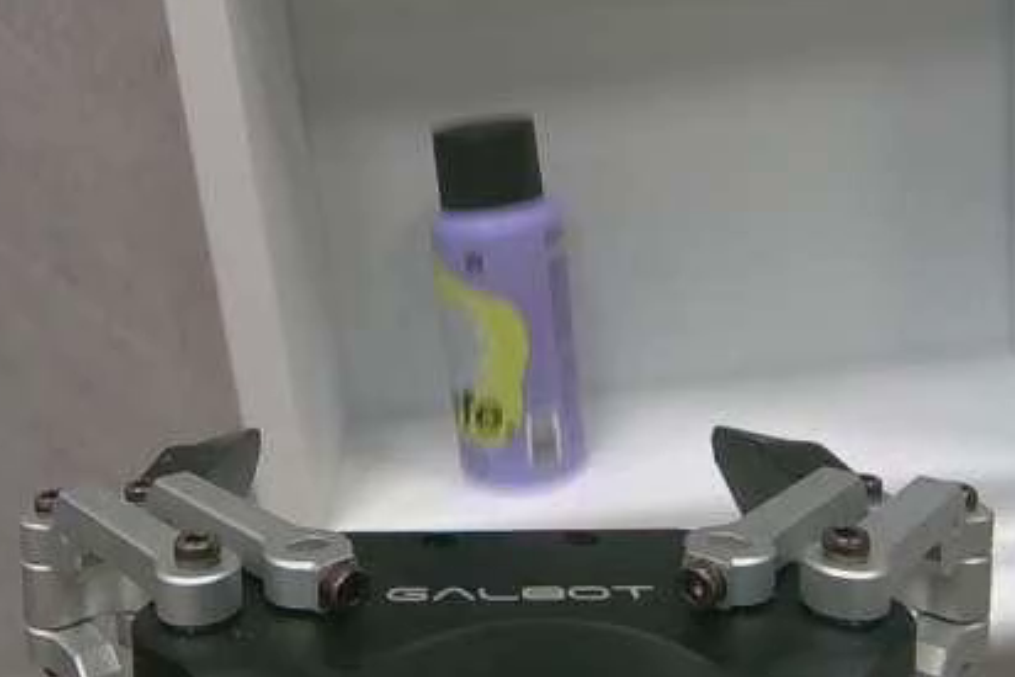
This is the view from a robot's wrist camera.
**Can you estimate how wide the black cap near x=486, y=161 actually is?**
1.3 inches

**For a 2 inches opening, is the purple bottle near x=496, y=230 narrow enough? Answer yes or no.**
yes

**Can u tell how long the purple bottle near x=496, y=230 is**
4.7 inches

**At what distance from the camera does the purple bottle near x=496, y=230 appear?**
11.8 inches

